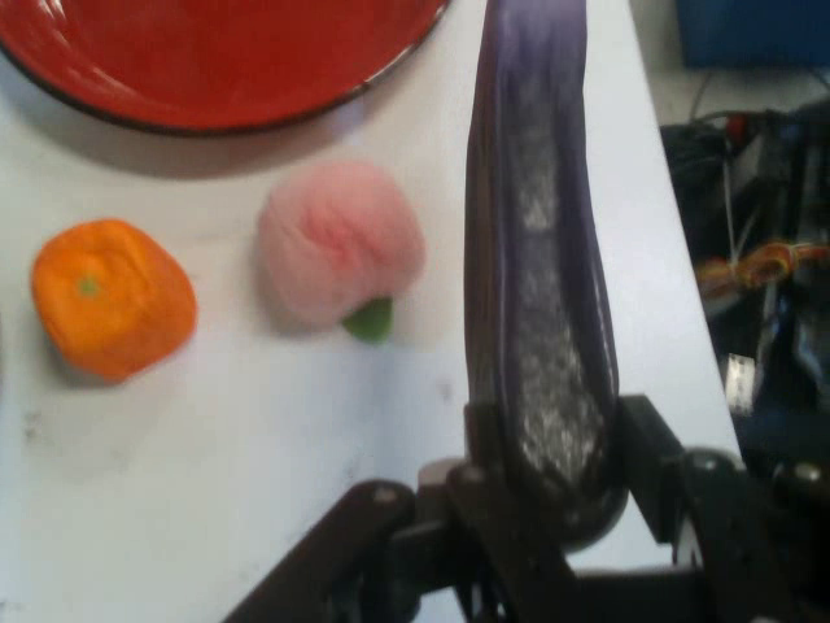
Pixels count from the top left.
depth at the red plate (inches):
15.1
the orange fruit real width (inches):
2.5
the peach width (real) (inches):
2.6
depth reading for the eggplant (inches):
7.2
